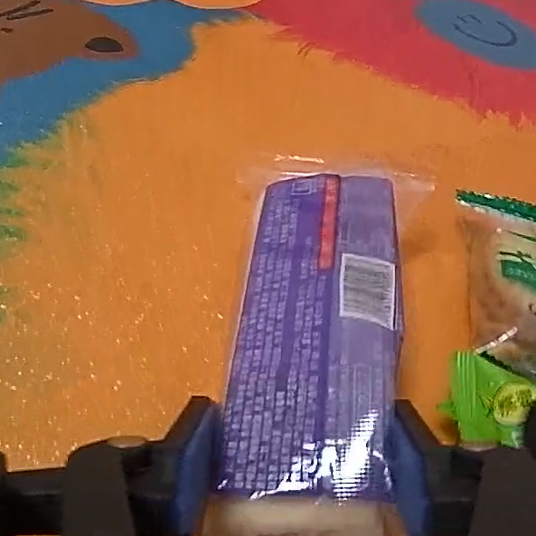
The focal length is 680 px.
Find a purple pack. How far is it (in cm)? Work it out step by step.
Position in the image: (317, 343)
Edge pixels: (236, 331), (399, 344)
Span in pixels = √((399 − 236)² + (344 − 331)²) = 164 px
Physical span ≈ 4.0 cm
Depth = focal length × physical span / span in pixels = 680 × 4.0 / 164 = 16.6 cm
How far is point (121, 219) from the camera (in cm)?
21.8
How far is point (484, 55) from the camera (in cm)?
37.2
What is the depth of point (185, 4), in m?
0.337
